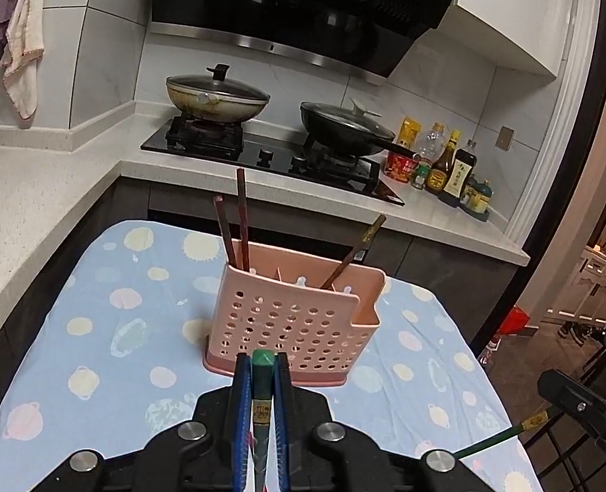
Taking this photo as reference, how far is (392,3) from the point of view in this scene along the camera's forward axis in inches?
33.95

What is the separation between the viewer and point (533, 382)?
183.0 cm

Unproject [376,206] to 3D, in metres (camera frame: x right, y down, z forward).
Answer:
(0.199, -0.108, 0.940)

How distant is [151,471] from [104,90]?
106.6cm

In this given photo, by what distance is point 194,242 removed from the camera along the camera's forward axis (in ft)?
1.922

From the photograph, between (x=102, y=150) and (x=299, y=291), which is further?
(x=102, y=150)

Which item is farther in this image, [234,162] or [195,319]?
[234,162]

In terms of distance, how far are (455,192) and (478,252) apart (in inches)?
12.30

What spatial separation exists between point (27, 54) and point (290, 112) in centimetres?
96.9

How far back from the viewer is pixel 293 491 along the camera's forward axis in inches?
2.34

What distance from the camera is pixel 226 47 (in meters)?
1.144

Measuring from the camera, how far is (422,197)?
1.253 meters

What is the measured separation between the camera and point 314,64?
123.4cm

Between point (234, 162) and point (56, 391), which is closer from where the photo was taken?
point (56, 391)

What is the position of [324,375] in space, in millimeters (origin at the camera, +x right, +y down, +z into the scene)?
(29, 158, 416)

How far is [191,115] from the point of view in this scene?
94.4cm

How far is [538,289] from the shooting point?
2090mm

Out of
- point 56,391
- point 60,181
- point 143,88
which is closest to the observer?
point 56,391

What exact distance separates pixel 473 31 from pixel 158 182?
3.856ft

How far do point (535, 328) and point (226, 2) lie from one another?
2850mm

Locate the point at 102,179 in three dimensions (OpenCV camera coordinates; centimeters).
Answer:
(-39.4, -13.9, 61.5)

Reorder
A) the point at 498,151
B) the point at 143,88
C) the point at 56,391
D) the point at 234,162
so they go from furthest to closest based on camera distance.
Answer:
1. the point at 498,151
2. the point at 143,88
3. the point at 234,162
4. the point at 56,391

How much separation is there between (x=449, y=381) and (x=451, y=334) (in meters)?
0.140
